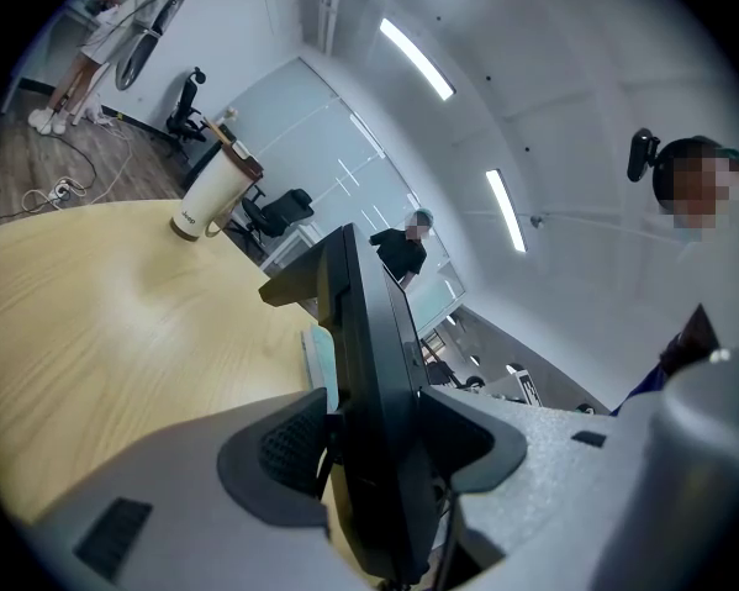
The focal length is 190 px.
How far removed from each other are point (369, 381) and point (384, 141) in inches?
135.88

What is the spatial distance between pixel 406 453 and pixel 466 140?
3.721 metres

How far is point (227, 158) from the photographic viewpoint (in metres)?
0.211

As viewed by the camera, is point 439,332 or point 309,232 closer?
point 309,232

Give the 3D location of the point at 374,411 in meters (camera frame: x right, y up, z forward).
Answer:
(0.002, -0.047, 0.068)

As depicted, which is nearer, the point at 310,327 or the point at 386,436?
the point at 386,436

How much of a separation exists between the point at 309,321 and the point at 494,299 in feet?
13.197

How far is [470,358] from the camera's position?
508.4 cm

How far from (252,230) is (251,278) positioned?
2171 mm

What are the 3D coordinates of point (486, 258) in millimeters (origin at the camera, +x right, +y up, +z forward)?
(2417, 775, 3450)

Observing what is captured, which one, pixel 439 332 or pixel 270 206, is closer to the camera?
pixel 270 206

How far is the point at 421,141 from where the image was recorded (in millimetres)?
2553

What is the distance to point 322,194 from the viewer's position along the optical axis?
8.303 feet

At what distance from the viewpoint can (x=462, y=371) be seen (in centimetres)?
491.5

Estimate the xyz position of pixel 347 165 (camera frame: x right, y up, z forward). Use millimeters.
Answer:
(-334, 1954, 2480)

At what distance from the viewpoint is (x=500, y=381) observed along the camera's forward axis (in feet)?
0.580

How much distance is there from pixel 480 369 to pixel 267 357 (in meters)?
6.020

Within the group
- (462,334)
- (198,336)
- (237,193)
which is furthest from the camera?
(462,334)

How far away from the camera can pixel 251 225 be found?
1.992m

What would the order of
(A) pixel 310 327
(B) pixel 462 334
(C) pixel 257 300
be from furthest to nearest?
(B) pixel 462 334 > (A) pixel 310 327 > (C) pixel 257 300

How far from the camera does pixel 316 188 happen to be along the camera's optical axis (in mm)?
2479

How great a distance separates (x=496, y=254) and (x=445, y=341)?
116.79 inches

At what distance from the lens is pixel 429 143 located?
258.2cm
